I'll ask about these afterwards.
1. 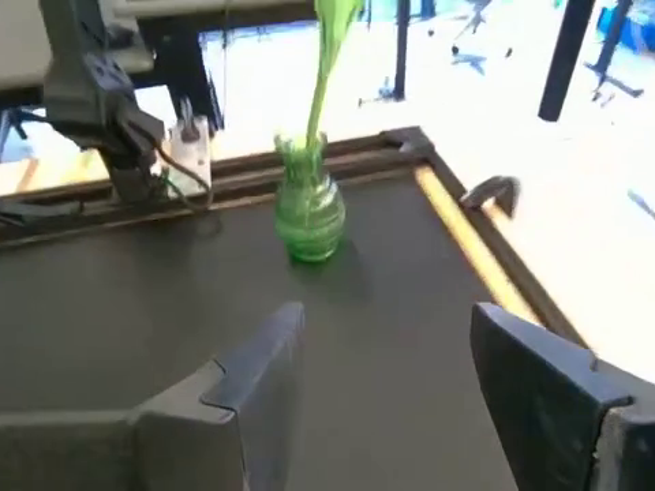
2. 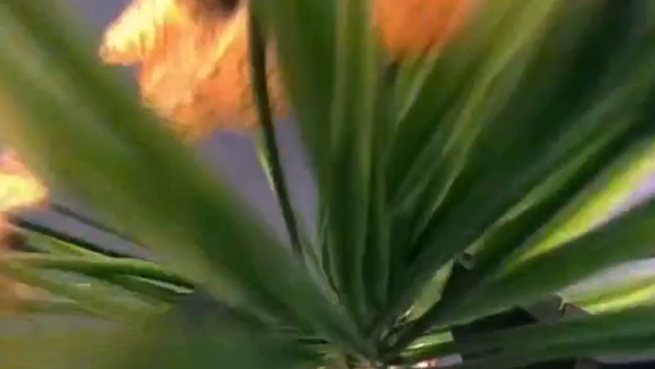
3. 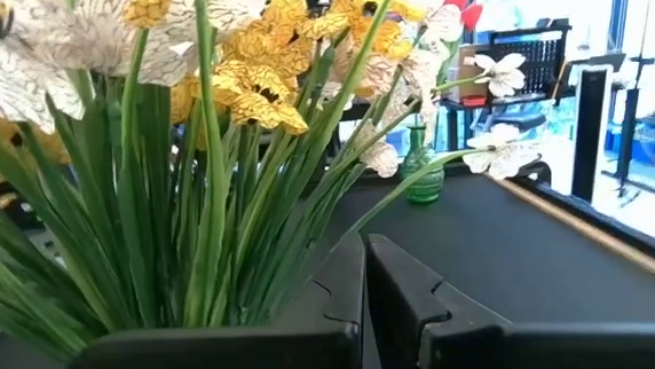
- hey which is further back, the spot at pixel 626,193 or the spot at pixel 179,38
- the spot at pixel 626,193
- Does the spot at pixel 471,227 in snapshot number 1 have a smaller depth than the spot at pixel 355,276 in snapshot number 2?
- no
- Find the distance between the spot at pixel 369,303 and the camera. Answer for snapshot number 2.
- 10.1 cm
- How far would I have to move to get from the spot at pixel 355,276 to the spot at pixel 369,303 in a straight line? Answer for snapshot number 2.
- 0.8 cm
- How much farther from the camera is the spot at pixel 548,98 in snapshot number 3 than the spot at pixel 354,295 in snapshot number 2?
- 225.4 cm
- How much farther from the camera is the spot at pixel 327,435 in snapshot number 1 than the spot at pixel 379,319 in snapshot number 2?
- 24.1 cm
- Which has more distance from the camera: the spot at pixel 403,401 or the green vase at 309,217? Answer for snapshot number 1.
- the green vase at 309,217
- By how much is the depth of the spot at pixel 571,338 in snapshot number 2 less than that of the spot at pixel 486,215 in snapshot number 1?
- 44.4 cm
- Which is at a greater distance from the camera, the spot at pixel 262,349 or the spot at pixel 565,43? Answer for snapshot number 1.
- the spot at pixel 565,43
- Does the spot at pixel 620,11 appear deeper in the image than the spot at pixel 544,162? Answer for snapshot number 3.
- yes
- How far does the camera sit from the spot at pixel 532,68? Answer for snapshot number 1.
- 291.3 cm
